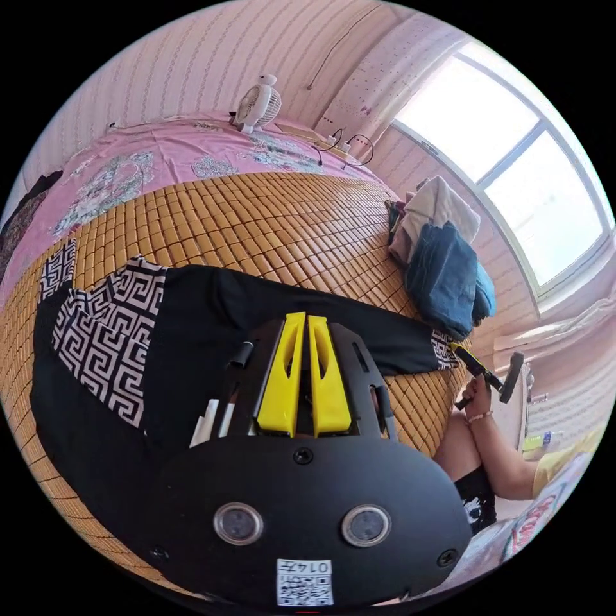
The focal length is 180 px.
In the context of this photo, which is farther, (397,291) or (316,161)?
(316,161)

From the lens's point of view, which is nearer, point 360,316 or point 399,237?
point 360,316

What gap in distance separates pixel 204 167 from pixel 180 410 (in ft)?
1.795

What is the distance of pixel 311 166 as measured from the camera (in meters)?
0.550

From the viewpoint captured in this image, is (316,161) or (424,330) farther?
(316,161)

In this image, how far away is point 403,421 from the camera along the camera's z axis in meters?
0.268

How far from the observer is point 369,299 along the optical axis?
35.9 cm

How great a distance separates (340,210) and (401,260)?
22.0 cm

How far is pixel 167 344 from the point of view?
17.7cm

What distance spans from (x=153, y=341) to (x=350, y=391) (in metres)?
0.232

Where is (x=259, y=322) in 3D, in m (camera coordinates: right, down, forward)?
(-0.070, 0.012, 0.240)

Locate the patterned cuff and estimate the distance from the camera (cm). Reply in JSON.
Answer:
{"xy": [444, 347], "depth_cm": 39.9}

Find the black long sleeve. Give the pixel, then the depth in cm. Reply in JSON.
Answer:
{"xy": [212, 308], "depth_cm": 21.9}

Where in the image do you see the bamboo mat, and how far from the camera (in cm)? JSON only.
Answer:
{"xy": [256, 219], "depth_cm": 32.4}

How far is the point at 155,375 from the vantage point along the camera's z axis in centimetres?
15.7

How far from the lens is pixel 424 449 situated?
261 mm

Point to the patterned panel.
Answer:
(110, 334)

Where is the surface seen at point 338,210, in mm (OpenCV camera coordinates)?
(77, -295, 464)

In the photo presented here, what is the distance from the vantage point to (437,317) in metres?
0.362

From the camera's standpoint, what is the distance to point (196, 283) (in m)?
0.219

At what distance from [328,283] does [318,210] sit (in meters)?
0.231
